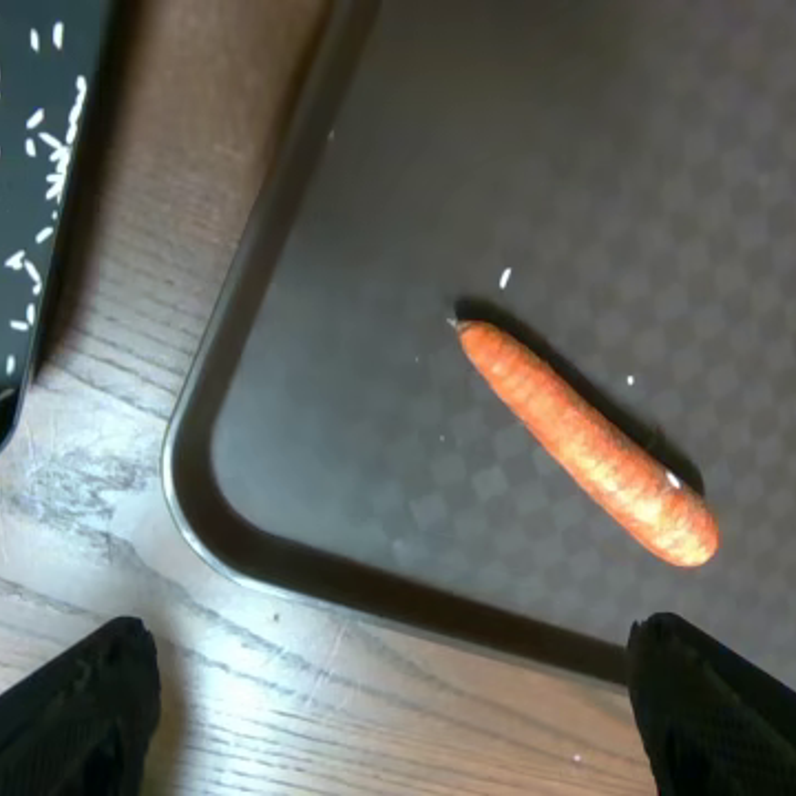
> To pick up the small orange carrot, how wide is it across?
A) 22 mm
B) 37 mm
A) 22 mm
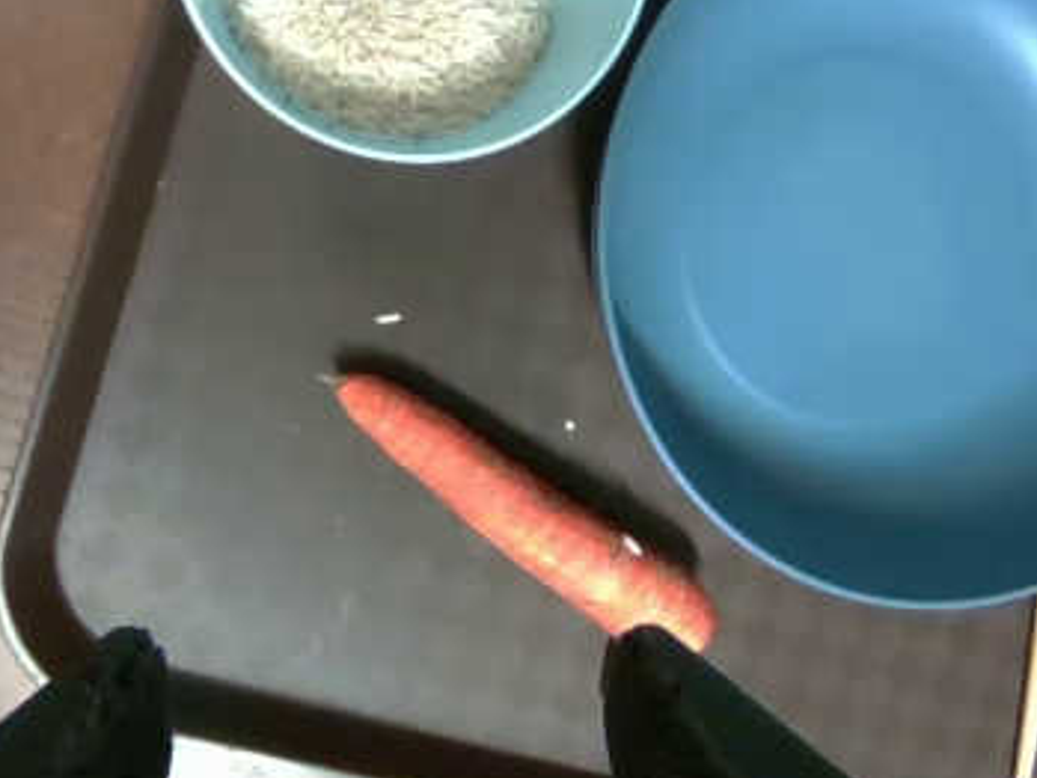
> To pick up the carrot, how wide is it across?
22 mm
